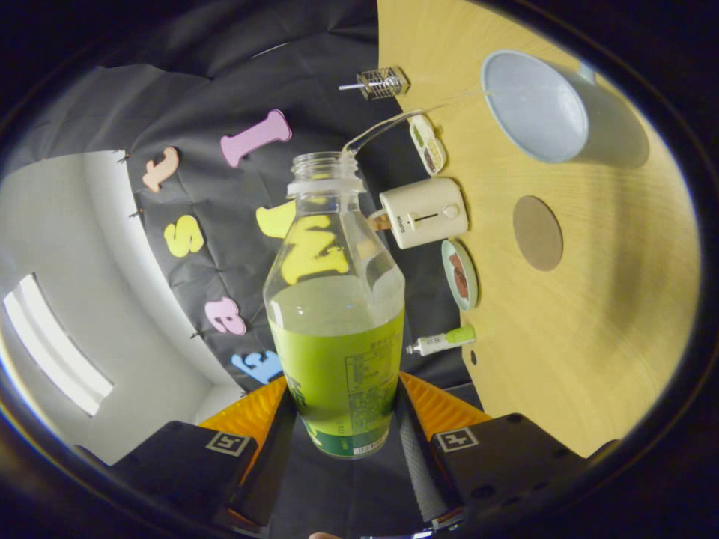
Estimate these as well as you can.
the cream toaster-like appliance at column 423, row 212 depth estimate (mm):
483
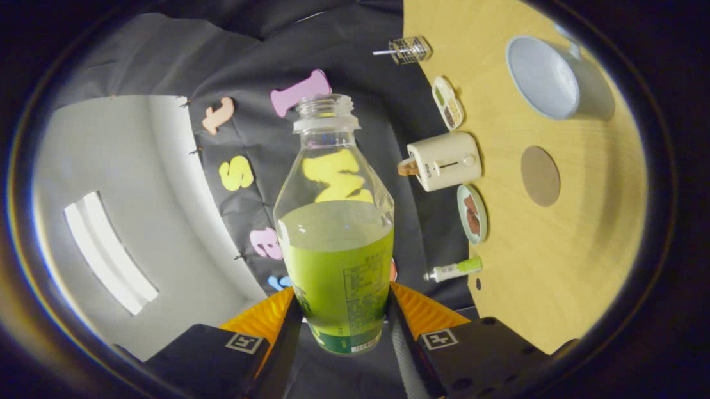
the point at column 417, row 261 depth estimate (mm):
855
